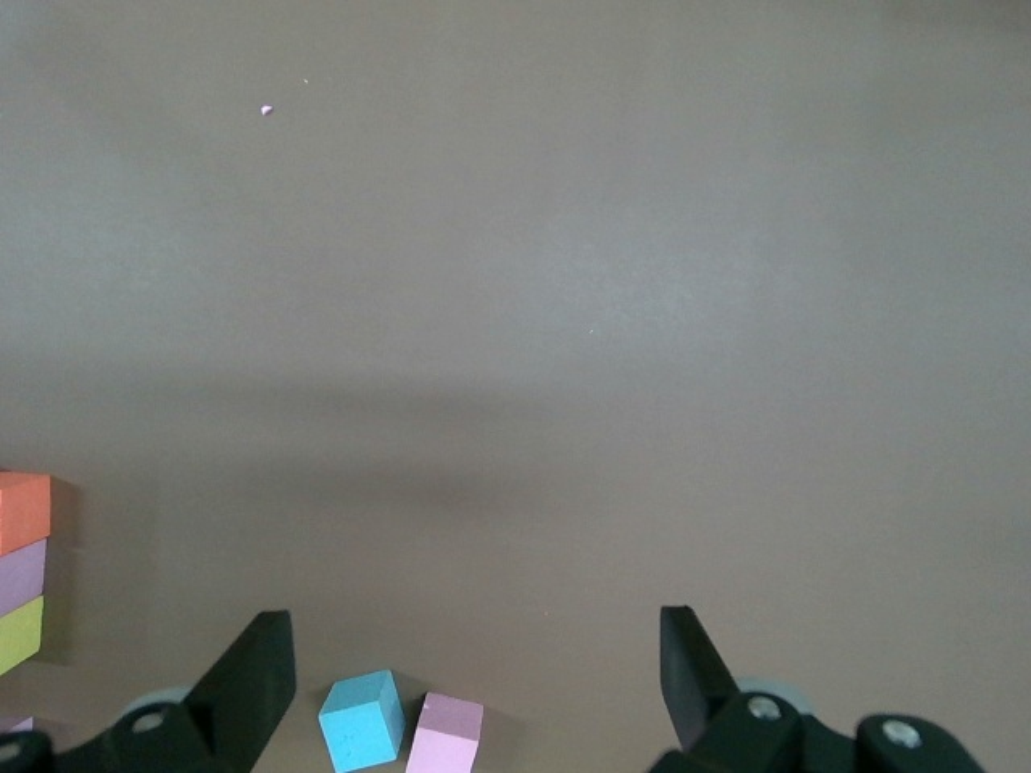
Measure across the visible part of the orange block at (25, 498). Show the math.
Real size ≈ 6.8 cm
Opposite edges: (25, 474), (25, 545)
Size in the image = 545 - 474 = 71 px
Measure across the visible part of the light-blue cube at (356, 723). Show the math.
Real size ≈ 7.6 cm
Opposite edges: (322, 732), (401, 712)
Size in the image = √((401 - 322)² + (732 - 712)²) = 81 px
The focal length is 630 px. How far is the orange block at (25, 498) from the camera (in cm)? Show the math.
Depth = focal length · real size / size in the image = 630 · 6.8 / 71 = 60.3 cm
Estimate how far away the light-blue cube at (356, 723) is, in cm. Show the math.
Depth = focal length · real size / size in the image = 630 · 7.6 / 81 = 59.1 cm
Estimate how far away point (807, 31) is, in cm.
56.4
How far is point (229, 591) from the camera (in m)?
0.625
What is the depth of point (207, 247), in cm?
59.5
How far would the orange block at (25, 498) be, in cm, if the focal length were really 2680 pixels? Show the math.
Depth = focal length · real size / size in the image = 2680 · 6.8 / 71 = 256.7 cm
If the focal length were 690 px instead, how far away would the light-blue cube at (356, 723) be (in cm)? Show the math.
Depth = focal length · real size / size in the image = 690 · 7.6 / 81 = 64.7 cm
